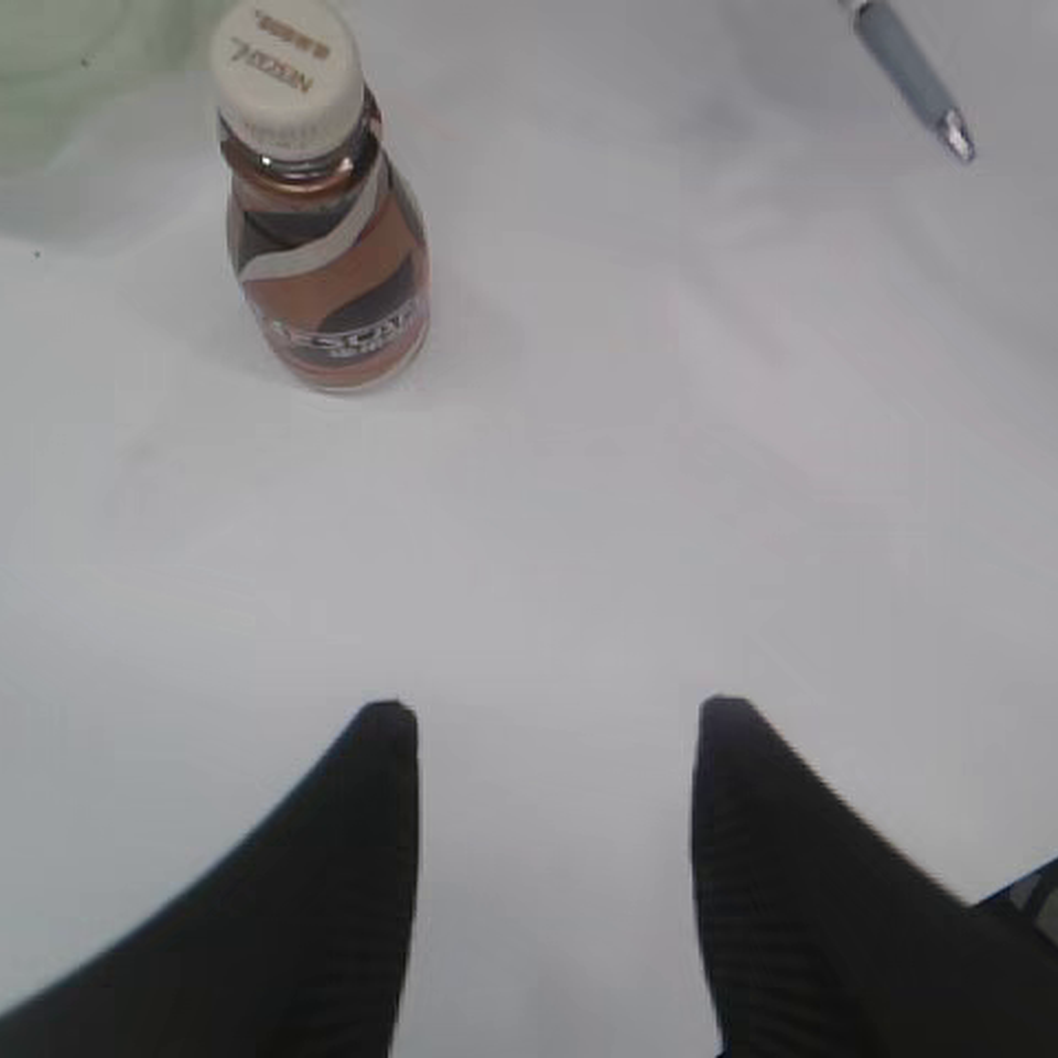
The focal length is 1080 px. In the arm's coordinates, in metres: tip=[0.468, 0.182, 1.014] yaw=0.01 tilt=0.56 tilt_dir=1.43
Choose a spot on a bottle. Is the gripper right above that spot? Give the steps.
Bottle: pixel (320, 221)
Where the gripper would land: (478, 720)
Gap right in the picture: about -0.046 m
Gap up in the picture: about 0.125 m
Picture right, in the arm's axes = (cos(yaw), sin(yaw)) = (cos(0.01), sin(0.01)) = (1.000, 0.010)
Picture up, in the arm's axes = (-sin(yaw), cos(yaw)) = (-0.010, 1.000)
Move = gap right * picture right + gap up * picture up = -0.046 * (1.000, 0.010) + 0.125 * (-0.010, 1.000) = (-0.047, 0.125) m
Target = tip + move = (0.468, 0.182) + (-0.047, 0.125) = (0.421, 0.307) m
Distance to move = sqrt((-0.047)^2 + 0.125^2) = 0.134 m
Lined up (within 0.02 m)? 0.134 >= 0.02, so no
